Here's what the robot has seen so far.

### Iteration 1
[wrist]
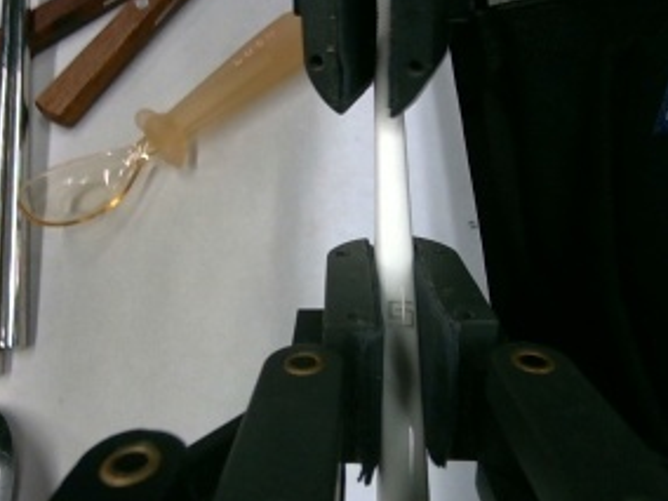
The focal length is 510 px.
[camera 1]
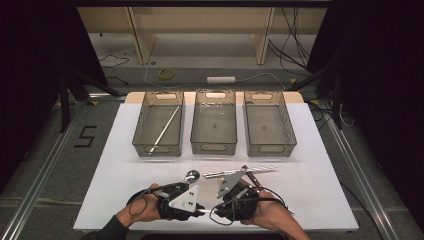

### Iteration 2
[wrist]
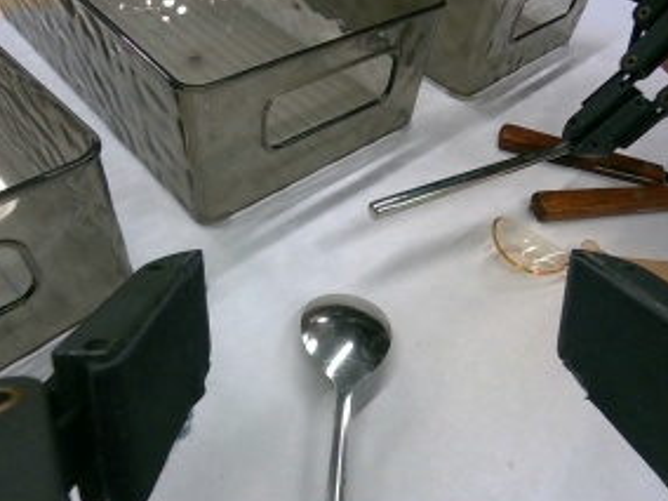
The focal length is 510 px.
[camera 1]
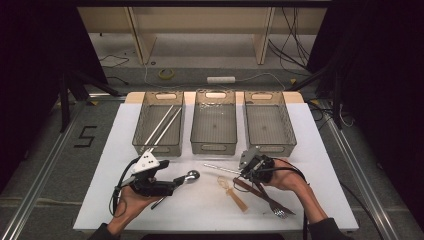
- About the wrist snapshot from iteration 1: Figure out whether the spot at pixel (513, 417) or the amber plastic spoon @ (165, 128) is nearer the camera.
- the spot at pixel (513, 417)
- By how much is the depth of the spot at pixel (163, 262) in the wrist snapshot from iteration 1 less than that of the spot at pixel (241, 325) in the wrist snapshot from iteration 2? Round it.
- 3 centimeters

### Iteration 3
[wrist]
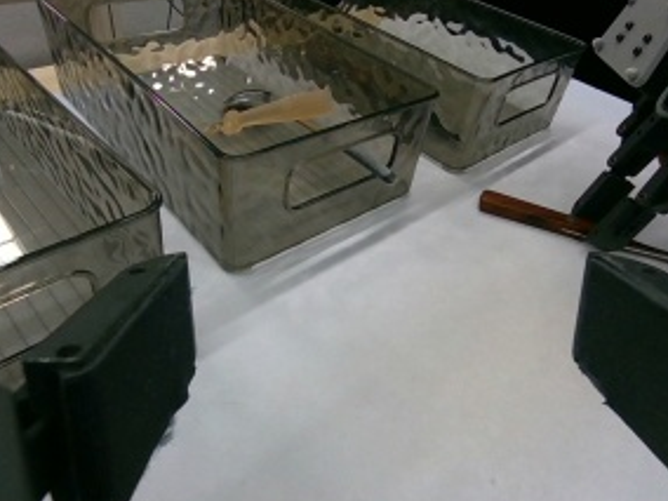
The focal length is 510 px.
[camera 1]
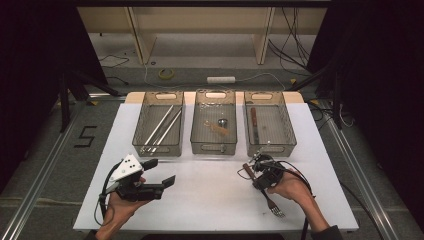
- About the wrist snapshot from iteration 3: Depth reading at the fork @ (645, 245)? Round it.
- about 34 centimeters
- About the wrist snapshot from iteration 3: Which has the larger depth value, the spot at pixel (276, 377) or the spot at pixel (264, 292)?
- the spot at pixel (264, 292)
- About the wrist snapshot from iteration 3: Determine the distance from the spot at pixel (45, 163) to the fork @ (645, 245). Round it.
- about 39 centimeters
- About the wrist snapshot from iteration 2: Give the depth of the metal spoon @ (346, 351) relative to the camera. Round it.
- about 20 centimeters
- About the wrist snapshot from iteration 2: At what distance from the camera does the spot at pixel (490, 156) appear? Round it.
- about 30 centimeters
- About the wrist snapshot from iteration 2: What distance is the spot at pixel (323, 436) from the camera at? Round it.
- about 19 centimeters
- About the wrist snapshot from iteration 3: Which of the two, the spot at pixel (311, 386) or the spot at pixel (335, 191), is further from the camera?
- the spot at pixel (335, 191)
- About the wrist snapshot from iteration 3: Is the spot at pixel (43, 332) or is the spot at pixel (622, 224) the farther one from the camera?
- the spot at pixel (622, 224)
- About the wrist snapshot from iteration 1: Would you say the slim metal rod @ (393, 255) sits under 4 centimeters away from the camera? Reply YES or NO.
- NO
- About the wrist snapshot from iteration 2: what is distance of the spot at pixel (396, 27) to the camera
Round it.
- about 24 centimeters
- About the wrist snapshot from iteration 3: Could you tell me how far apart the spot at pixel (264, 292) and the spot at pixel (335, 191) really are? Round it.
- about 7 centimeters
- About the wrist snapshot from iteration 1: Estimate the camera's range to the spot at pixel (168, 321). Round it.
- about 17 centimeters
